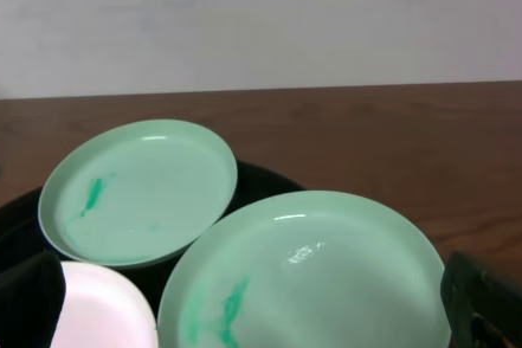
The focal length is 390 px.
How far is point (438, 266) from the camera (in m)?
0.255
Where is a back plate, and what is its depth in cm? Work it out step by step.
Pixel: (141, 193)
Endpoints: (40, 227), (236, 162)
Size in pixels = √((236 − 40)² + (227 − 162)²) = 206 px
Physical size ≈ 18.2 cm
Distance from the camera = focal length × physical size ÷ size in pixels = 390 × 18.2 ÷ 206 = 34.5 cm
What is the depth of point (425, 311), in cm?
24.1
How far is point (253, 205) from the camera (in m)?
0.319
